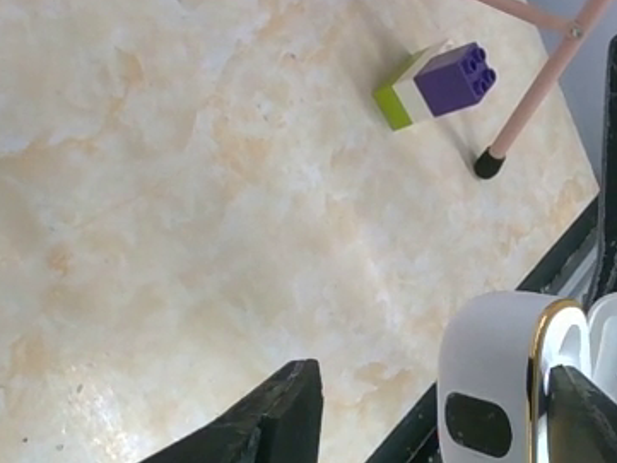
Judging by depth only, is the surface at (520, 53) nearer to the viewer than the surface at (306, 70)? True or false? False
How far back from the lens is the surface at (52, 434)? (Unit: centimeters) Leave out the unit. 36.1
What's the camera depth reading for the surface at (257, 210)? (Unit: centimeters) Leave out the unit. 46.1
Depth reading at the surface at (376, 106)? (Unit: centimeters) Leave out the unit. 54.2
What's the distance to the surface at (207, 308) from the camera position? (Unit: centimeters) Leave out the unit. 42.6
camera to the surface at (426, 340) distance pls
(Unit: centimeters) Leave out the unit. 53.5
